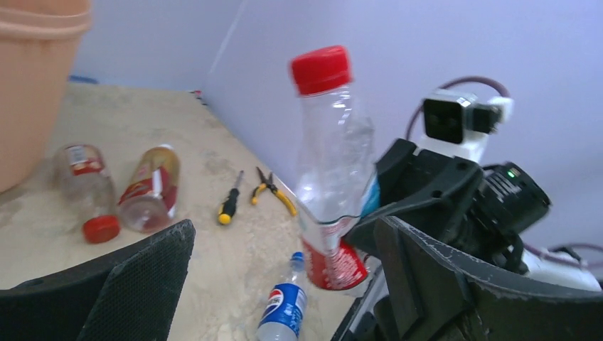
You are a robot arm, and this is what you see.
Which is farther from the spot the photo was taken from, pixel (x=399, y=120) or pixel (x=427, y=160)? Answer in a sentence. Pixel (x=399, y=120) is farther.
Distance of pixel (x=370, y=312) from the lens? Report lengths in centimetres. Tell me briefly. Around 58.5 cm.
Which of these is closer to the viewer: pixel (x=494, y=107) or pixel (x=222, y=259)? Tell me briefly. Looks like pixel (x=494, y=107).
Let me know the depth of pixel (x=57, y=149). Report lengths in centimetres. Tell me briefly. Estimated at 47.0 cm.
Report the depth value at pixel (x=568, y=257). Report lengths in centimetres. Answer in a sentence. Its depth is about 40.2 cm.
